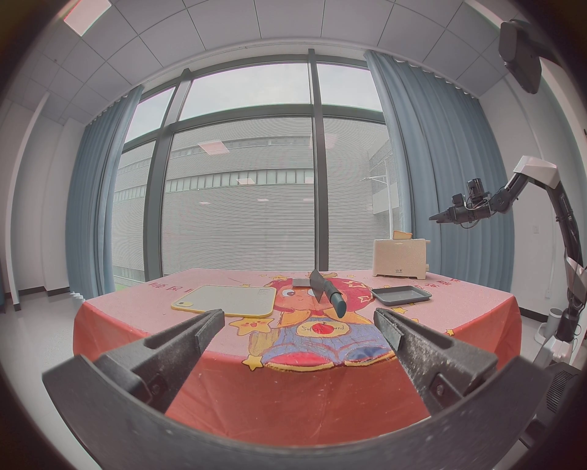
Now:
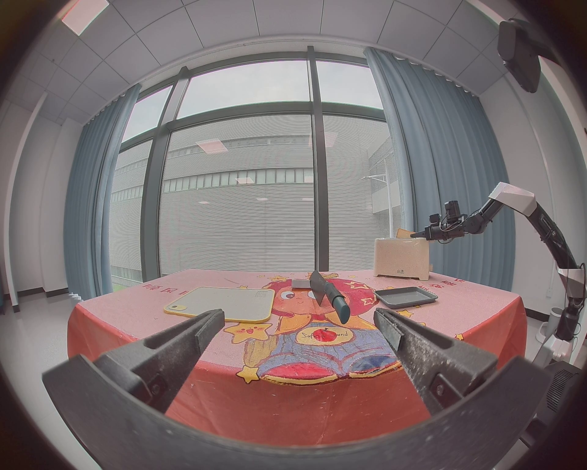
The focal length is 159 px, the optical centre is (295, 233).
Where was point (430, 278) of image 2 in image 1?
[427, 278]
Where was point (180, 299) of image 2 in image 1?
[186, 296]
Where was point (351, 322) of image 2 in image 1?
[347, 317]
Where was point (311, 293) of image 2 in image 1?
[311, 291]
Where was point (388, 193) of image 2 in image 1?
[388, 194]
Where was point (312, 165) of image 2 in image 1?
[312, 166]
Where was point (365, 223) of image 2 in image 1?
[365, 224]
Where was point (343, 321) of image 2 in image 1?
[340, 316]
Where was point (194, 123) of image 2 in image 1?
[197, 125]
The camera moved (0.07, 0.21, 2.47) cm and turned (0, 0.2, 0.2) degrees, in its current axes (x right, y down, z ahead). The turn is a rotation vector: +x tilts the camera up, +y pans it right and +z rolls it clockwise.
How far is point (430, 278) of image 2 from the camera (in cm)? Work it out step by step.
In image 1: (427, 278)
Lens distortion: too large to triangulate
Depth by eye ≈ 50.7 cm
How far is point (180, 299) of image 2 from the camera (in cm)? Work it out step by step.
In image 1: (186, 296)
Lens distortion: too large to triangulate
Depth by eye ≈ 34.7 cm
